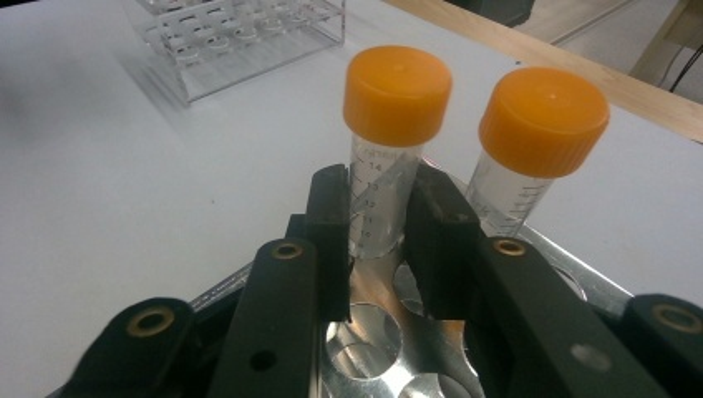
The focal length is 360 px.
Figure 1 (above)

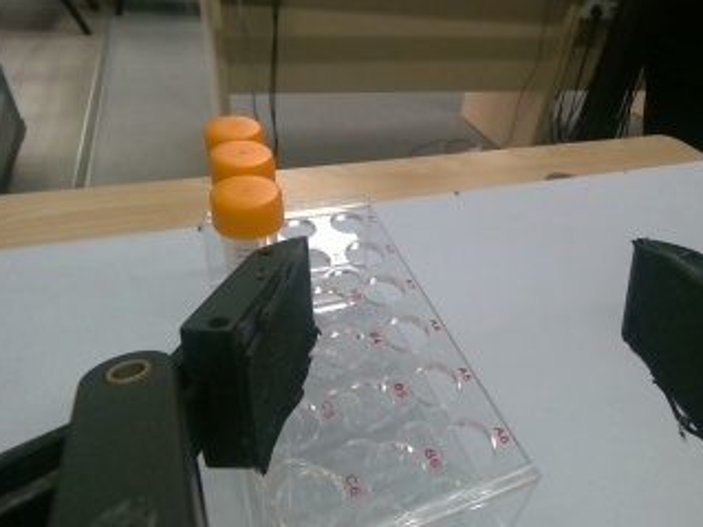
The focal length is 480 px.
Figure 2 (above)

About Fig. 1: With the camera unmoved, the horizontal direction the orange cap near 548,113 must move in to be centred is left.
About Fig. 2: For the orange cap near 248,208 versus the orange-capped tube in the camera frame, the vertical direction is down.
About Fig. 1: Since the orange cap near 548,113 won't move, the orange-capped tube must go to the right in the image to meet it.
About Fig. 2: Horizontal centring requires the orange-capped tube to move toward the right.
